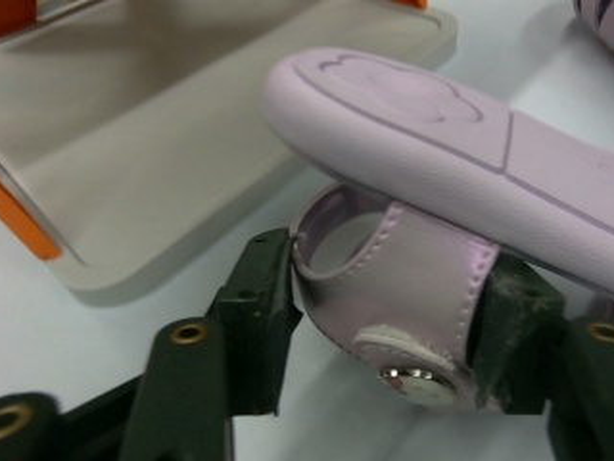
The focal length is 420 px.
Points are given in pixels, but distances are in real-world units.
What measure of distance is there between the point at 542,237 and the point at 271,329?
5.3 centimetres

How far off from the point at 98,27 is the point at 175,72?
0.099 m

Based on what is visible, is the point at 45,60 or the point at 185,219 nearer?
the point at 185,219

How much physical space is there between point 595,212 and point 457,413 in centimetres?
7.0

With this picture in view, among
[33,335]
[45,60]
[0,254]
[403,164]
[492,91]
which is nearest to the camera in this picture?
[403,164]

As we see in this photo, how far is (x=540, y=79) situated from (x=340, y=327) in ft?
0.628

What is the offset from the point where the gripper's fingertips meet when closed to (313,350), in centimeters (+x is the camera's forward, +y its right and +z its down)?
(2.2, -1.6, 3.1)

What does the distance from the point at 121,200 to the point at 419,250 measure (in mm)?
141

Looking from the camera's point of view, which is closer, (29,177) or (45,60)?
(29,177)

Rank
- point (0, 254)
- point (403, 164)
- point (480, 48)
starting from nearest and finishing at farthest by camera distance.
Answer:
point (403, 164) < point (0, 254) < point (480, 48)

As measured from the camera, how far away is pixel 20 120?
0.232m

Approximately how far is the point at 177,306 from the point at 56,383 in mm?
43

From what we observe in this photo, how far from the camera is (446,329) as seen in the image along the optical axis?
3.17 inches

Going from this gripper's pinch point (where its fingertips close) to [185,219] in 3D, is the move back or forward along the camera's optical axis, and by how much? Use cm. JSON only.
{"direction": "forward", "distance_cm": 5.2}

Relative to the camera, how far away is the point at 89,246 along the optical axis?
0.165 m

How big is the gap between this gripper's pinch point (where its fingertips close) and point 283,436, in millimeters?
58

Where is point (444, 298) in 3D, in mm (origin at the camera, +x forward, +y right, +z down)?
(80, 27, 13)

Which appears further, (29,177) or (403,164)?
(29,177)

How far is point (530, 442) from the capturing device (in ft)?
0.356

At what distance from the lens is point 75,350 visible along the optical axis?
14.8 cm

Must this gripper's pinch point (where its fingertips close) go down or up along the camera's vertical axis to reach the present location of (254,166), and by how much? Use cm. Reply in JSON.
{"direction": "up", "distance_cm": 3.5}

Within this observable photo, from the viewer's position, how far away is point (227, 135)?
200 millimetres

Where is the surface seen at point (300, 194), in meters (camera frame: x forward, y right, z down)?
(0.178, -0.002, -0.015)

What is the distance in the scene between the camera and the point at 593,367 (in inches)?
2.16

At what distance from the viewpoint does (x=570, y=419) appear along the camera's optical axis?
2.42 inches

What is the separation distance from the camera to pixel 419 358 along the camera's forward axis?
81mm

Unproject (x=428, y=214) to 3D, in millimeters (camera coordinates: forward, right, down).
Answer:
(82, 24, -3)
